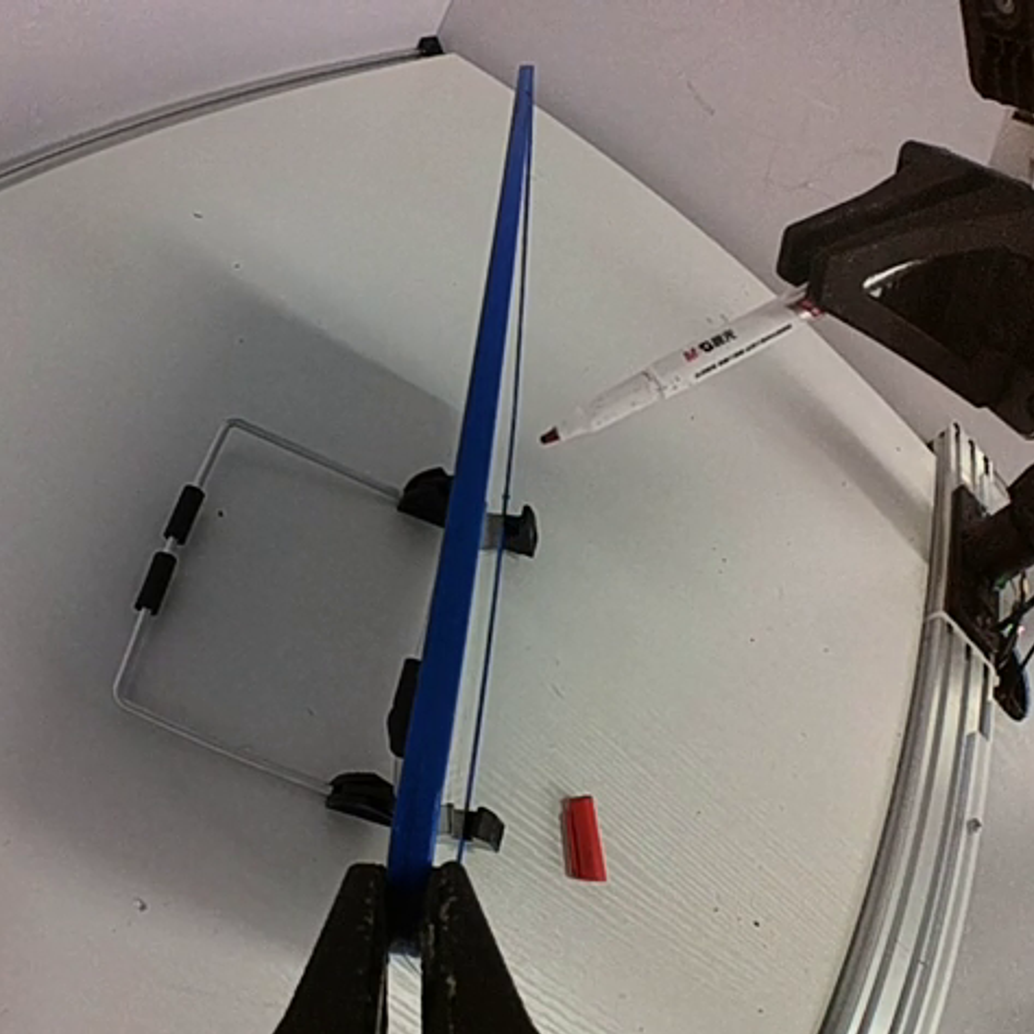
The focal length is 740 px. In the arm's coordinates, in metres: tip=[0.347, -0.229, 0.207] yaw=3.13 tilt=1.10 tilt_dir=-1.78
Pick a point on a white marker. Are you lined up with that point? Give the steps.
White marker: at (760, 328)
Where the gripper would land if it went straight down: (234, 932)
Offset right in the image ≈ 0.088 m
Offset up in the image ≈ 0.127 m
Image right, in the arm's axes = (cos(yaw), sin(yaw)) = (cos(3.13), sin(3.13)) = (-1.000, 0.012)
Image up, in the arm's axes = (-sin(yaw), cos(yaw)) = (-0.012, -1.000)
Move = offset right × image right + offset up × image up = 0.088 × (-1.000, 0.012) + 0.127 × (-0.012, -1.000) = (-0.090, -0.126) m
Goal = tip + move = (0.347, -0.229) + (-0.090, -0.126) = (0.257, -0.355) m
Length of the move = √((-0.090)² + (-0.126)²) = 0.155 m
Lined up (within 0.02 m)? 0.155 ≥ 0.02, so no
